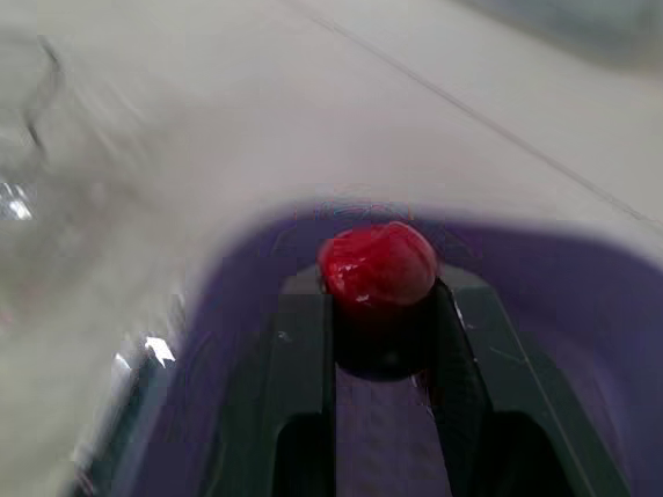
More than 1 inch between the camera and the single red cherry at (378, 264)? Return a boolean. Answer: true
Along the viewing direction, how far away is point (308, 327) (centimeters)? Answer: 6.8 centimeters
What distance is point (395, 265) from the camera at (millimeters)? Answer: 77 millimeters
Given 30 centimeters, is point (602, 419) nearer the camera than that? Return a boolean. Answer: true
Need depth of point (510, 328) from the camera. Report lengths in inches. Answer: 2.6 inches
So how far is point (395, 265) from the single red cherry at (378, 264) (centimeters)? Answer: 0.3 centimeters
